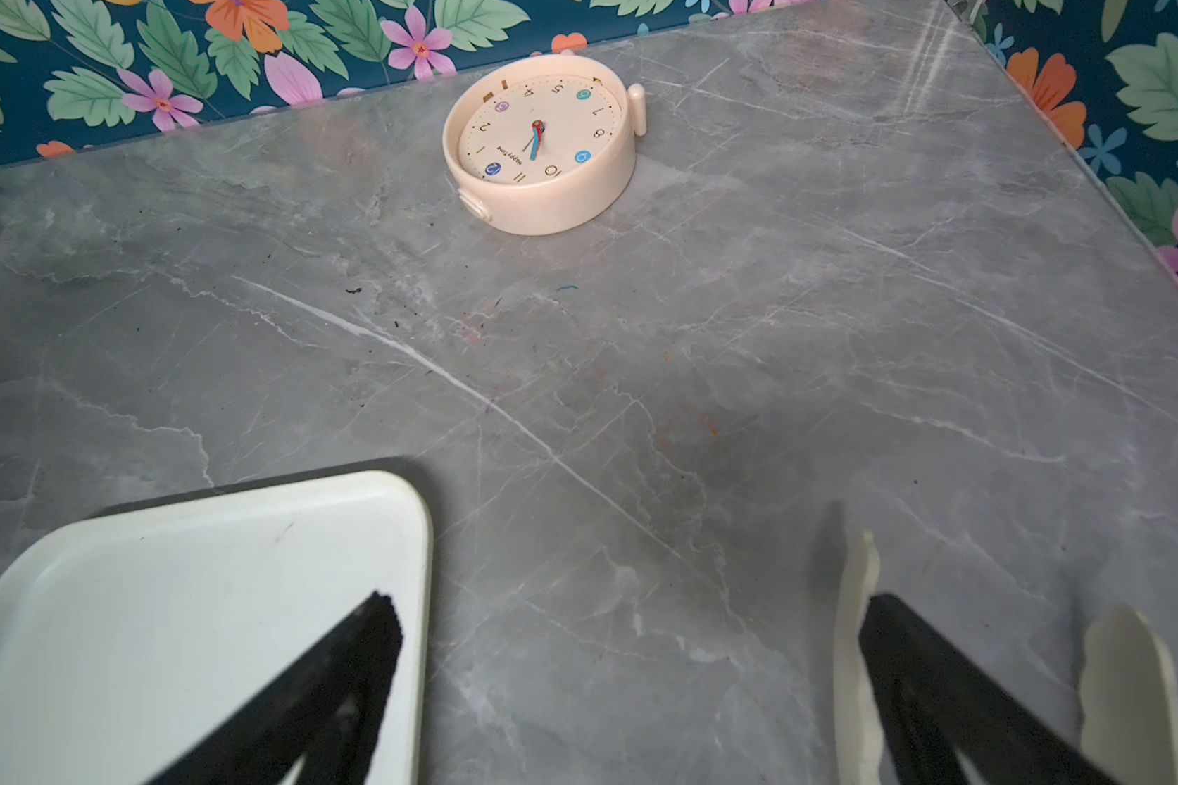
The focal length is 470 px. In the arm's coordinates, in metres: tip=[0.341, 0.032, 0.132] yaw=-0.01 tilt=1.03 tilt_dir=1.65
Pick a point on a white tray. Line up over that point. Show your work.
White tray: at (175, 599)
Where the gripper would land: (666, 639)
Offset right in the picture ~ -0.233 m
Offset up in the picture ~ 0.020 m
Picture right, in the arm's axes = (cos(yaw), sin(yaw)) = (cos(-0.01), sin(-0.01)) = (1.000, -0.010)
Picture up, in the arm's axes = (-sin(yaw), cos(yaw)) = (0.010, 1.000)
Move = offset right * picture right + offset up * picture up = -0.233 * (1.000, -0.010) + 0.020 * (0.010, 1.000) = (-0.233, 0.022) m
Target = tip + move = (0.341, 0.032) + (-0.233, 0.022) = (0.108, 0.054) m
Distance to move = sqrt((-0.233)**2 + 0.022**2) = 0.234 m
Lined up before moving (within 0.02 m)? 0.234 >= 0.02, so no
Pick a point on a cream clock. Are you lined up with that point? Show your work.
Cream clock: at (545, 152)
Where the gripper would land: (666, 639)
Offset right in the picture ~ -0.060 m
Offset up in the picture ~ 0.252 m
Picture right, in the arm's axes = (cos(yaw), sin(yaw)) = (cos(-0.01), sin(-0.01)) = (1.000, -0.010)
Picture up, in the arm's axes = (-sin(yaw), cos(yaw)) = (0.010, 1.000)
Move = offset right * picture right + offset up * picture up = -0.060 * (1.000, -0.010) + 0.252 * (0.010, 1.000) = (-0.057, 0.253) m
Target = tip + move = (0.341, 0.032) + (-0.057, 0.253) = (0.284, 0.285) m
Distance to move = sqrt((-0.057)**2 + 0.253**2) = 0.259 m
Lined up (within 0.02 m)? 0.259 >= 0.02, so no
